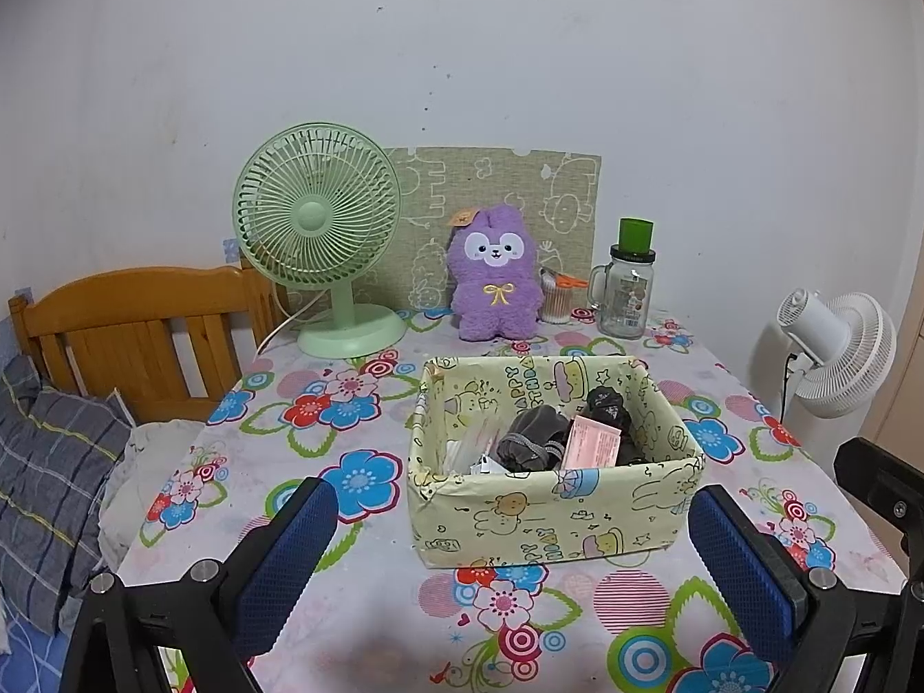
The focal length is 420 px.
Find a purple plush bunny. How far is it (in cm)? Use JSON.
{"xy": [497, 276], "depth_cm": 61.8}
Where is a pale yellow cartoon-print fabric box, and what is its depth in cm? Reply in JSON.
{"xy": [555, 520], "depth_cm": 26.4}
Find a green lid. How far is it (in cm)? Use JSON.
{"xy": [636, 237], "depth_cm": 60.0}
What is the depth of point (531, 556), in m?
0.28
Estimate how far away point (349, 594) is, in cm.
25.7
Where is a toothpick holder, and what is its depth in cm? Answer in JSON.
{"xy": [555, 300], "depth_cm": 68.8}
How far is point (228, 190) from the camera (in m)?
0.59
